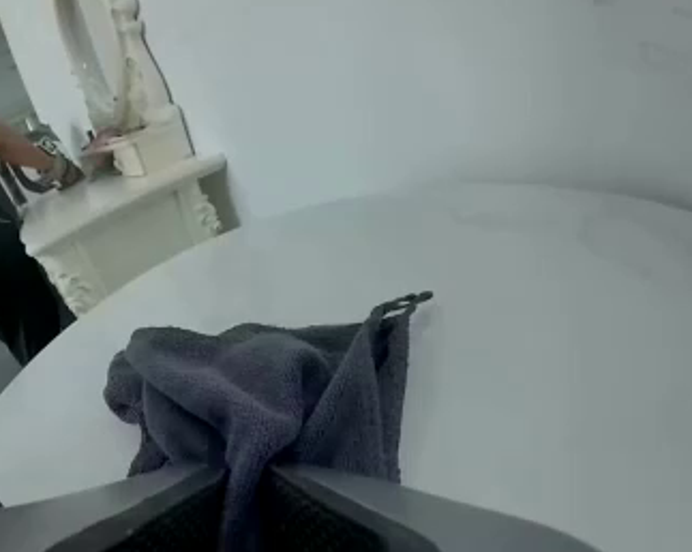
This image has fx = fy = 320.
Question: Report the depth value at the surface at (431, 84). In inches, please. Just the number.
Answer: 14.4

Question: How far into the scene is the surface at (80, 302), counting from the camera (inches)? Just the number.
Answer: 18.9

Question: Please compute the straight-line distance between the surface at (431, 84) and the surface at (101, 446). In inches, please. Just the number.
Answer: 17.9

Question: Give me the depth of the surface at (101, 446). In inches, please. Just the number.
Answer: 4.6

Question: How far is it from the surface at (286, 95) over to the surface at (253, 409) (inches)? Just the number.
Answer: 20.5

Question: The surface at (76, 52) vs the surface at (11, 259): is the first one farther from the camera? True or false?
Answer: true

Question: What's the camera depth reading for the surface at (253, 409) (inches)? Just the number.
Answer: 3.8

